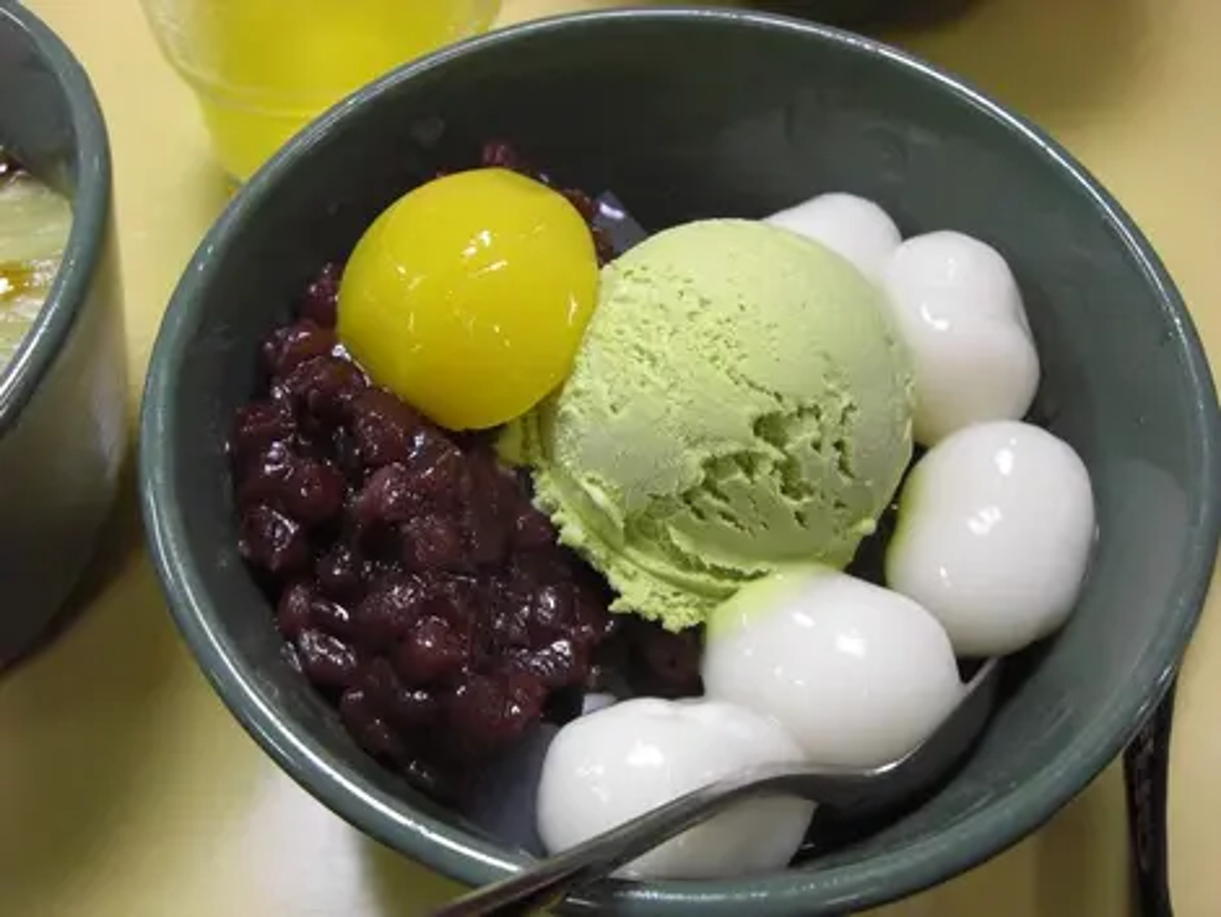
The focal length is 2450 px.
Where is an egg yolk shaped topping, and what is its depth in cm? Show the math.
Position in the image: (471, 297)
Endpoints: (377, 383), (570, 203)
Size in the image = √((570 − 377)² + (383 − 203)²) = 264 px
Actual size ≈ 3.7 cm
Depth = focal length × actual size ÷ size in the image = 2450 × 3.7 ÷ 264 = 34.3 cm
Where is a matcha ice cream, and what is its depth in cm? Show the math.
Position in the image: (723, 419)
Endpoints: (598, 565), (848, 263)
Size in the image = √((848 − 598)² + (565 − 263)²) = 392 px
Actual size ≈ 5.5 cm
Depth = focal length × actual size ÷ size in the image = 2450 × 5.5 ÷ 392 = 34.4 cm
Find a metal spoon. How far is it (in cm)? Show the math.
Position in the image: (733, 791)
Endpoints: (432, 915), (993, 702)
Size in the image = √((993 − 432)² + (915 − 702)²) = 600 px
Actual size ≈ 7.5 cm
Depth = focal length × actual size ÷ size in the image = 2450 × 7.5 ÷ 600 = 30.6 cm
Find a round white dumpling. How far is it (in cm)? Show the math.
Position in the image: (663, 772)
Endpoints: (544, 765), (811, 806)
Size in the image = √((811 − 544)² + (806 − 765)²) = 270 px
Actual size ≈ 3.5 cm
Depth = focal length × actual size ÷ size in the image = 2450 × 3.5 ÷ 270 = 31.8 cm
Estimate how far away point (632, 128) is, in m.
0.382
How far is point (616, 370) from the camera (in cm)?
34.3
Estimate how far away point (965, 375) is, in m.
0.354
